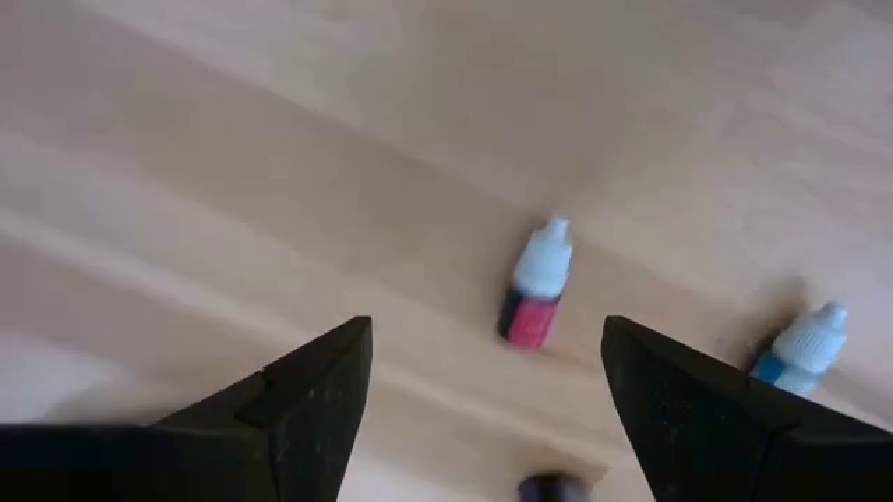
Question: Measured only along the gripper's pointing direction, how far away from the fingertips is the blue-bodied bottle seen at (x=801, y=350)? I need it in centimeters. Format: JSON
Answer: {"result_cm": 4.6}

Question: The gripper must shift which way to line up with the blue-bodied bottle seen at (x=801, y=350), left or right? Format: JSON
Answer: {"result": "right"}

